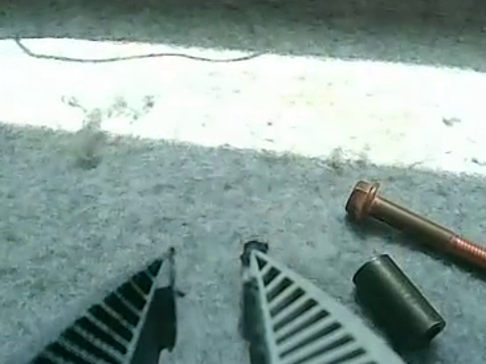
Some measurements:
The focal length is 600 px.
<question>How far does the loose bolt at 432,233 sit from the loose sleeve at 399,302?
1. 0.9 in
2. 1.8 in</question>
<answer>2</answer>
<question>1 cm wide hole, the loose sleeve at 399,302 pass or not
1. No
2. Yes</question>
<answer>1</answer>
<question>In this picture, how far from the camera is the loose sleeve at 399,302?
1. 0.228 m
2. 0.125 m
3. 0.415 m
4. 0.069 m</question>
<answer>1</answer>
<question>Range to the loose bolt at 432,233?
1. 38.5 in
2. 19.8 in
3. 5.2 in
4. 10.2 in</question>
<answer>4</answer>
